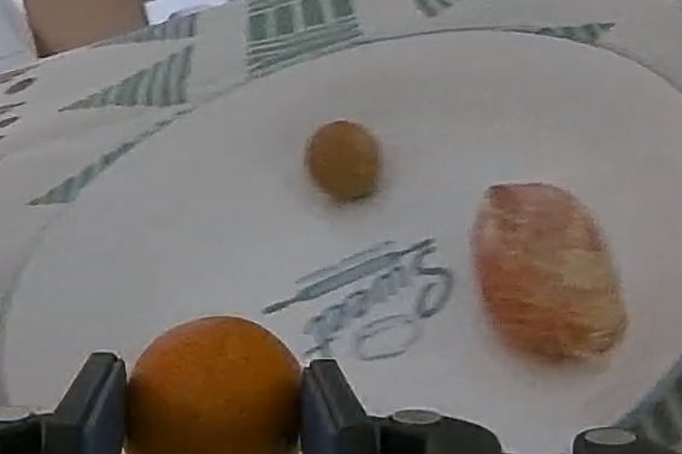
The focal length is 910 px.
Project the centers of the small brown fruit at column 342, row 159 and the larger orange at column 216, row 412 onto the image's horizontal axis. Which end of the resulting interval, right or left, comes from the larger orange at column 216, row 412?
Left

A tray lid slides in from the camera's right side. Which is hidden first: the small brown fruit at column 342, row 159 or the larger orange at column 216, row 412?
The small brown fruit

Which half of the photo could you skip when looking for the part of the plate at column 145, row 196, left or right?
Right

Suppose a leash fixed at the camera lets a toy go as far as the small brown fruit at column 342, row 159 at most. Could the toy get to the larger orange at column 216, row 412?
Yes

